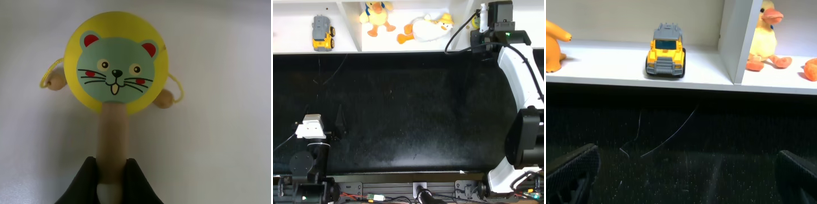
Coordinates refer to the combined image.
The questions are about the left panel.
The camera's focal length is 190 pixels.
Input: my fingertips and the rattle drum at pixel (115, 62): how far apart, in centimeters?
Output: 5.2
